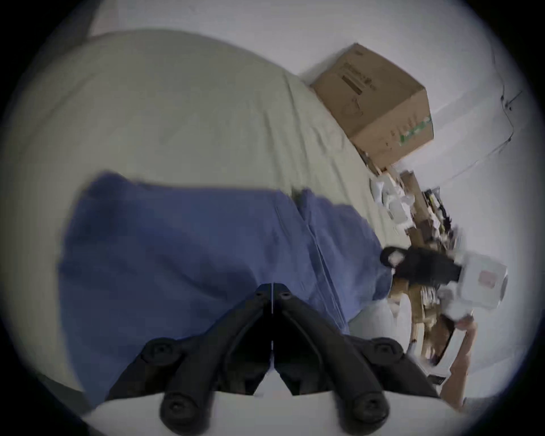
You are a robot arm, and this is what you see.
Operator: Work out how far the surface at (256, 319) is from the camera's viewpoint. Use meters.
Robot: 0.070
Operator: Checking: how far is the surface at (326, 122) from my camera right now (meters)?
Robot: 0.508
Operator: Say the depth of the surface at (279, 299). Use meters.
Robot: 0.082
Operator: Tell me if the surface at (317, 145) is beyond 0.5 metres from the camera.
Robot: no
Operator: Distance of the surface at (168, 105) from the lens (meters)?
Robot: 0.147
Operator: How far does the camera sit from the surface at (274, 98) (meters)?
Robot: 0.324
